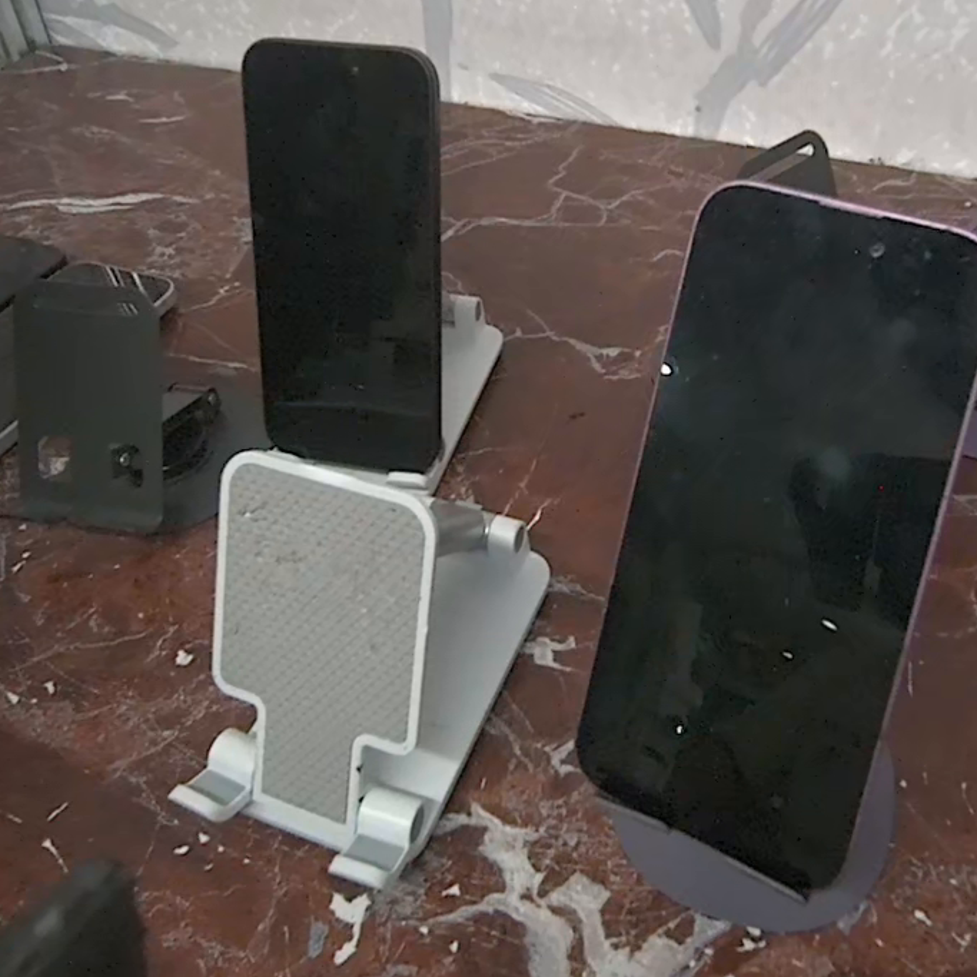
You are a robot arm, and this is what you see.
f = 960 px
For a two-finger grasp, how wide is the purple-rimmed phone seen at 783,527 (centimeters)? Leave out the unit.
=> 6.9
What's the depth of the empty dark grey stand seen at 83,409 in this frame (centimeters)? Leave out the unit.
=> 34.7
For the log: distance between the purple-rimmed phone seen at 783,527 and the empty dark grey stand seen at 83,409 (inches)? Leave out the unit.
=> 10.3
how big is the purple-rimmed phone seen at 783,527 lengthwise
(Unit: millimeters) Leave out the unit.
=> 181
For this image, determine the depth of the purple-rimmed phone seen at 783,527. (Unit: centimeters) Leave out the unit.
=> 22.2
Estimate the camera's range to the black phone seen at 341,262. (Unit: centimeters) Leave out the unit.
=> 34.9
